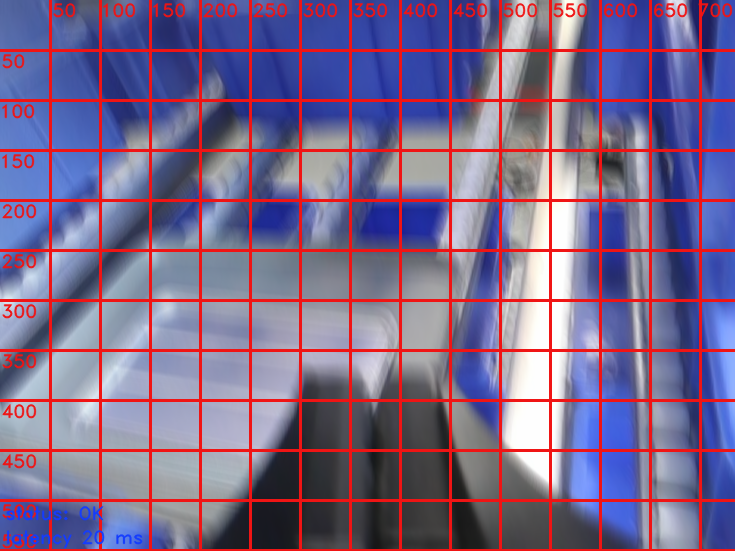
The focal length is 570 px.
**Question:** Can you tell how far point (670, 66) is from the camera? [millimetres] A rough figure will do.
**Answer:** 436 mm.

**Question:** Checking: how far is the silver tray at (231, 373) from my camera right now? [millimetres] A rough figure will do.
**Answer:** 461 mm.

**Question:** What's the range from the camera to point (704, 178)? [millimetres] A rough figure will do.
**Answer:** 240 mm.

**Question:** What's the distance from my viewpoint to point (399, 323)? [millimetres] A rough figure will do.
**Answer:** 475 mm.

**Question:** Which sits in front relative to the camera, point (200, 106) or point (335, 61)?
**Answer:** Point (335, 61).

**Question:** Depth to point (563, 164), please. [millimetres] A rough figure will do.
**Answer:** 561 mm.

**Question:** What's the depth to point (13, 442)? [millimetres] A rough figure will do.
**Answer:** 433 mm.

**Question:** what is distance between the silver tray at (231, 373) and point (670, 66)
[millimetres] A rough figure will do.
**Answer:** 419 mm.

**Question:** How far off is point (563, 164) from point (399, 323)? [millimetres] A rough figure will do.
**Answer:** 238 mm.

